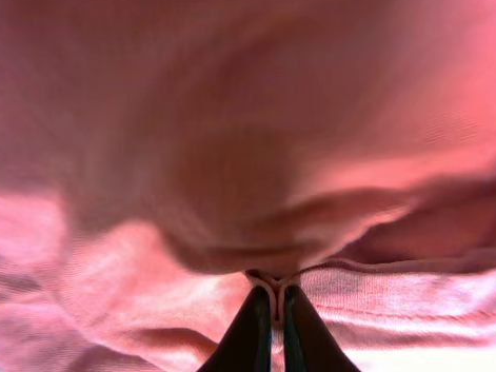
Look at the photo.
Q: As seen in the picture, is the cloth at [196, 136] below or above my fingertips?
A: above
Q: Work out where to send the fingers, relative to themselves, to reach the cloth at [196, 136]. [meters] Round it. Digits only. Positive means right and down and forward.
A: [-0.02, -0.04, +0.02]
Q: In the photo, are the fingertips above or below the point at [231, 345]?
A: above
